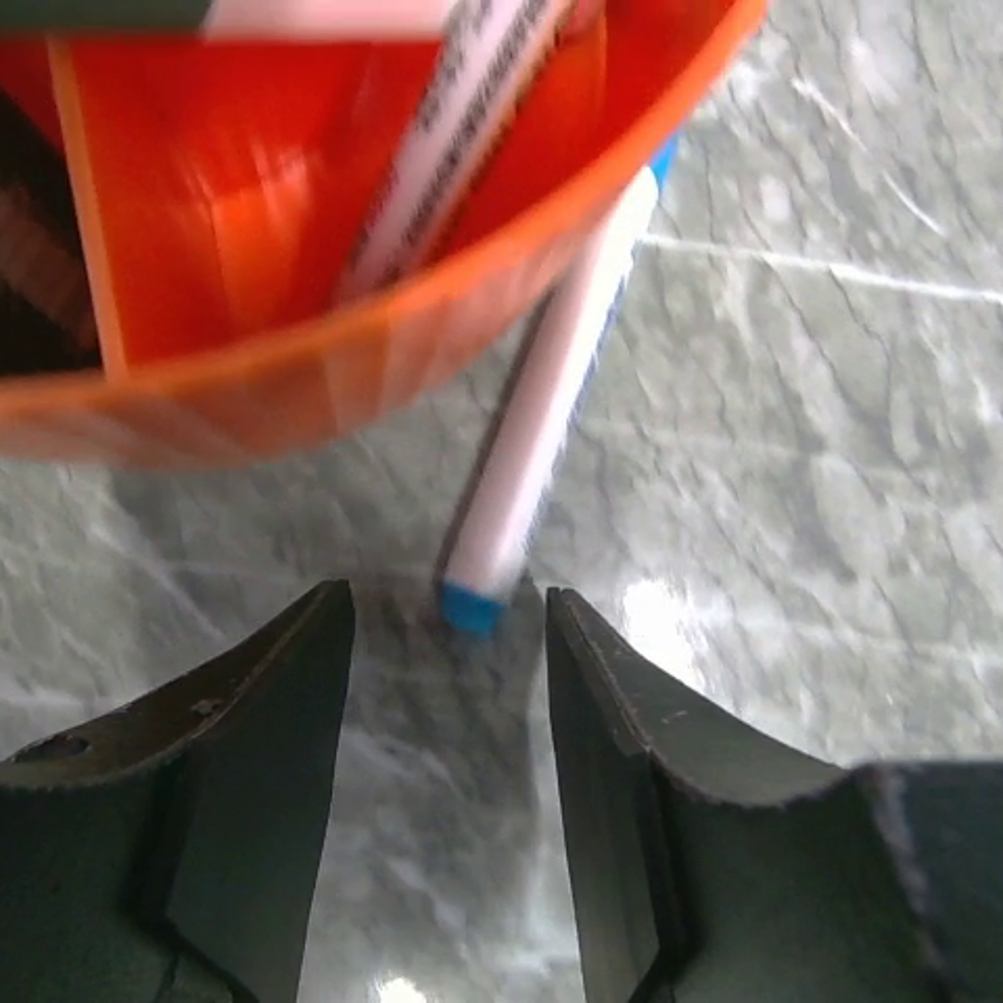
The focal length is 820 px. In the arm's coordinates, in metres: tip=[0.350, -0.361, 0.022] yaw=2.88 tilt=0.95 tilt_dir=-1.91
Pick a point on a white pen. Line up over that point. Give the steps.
White pen: pixel (485, 565)
Going straight down, the gripper lands at: (445, 602)
Offset right in the picture: about 0.007 m
Offset up in the picture: about 0.007 m
Picture right, in the arm's axes = (cos(yaw), sin(yaw)) = (cos(2.88), sin(2.88)) = (-0.966, 0.259)
Picture up, in the arm's axes = (-sin(yaw), cos(yaw)) = (-0.259, -0.966)
Move = offset right * picture right + offset up * picture up = 0.007 * (-0.966, 0.259) + 0.007 * (-0.259, -0.966) = (-0.009, -0.005) m
Goal = tip + move = (0.350, -0.361) + (-0.009, -0.005) = (0.341, -0.366) m
Length of the move = sqrt((-0.009)^2 + (-0.005)^2) = 0.010 m
Lined up to begin with (within 0.02 m)? 0.010 < 0.02, so yes
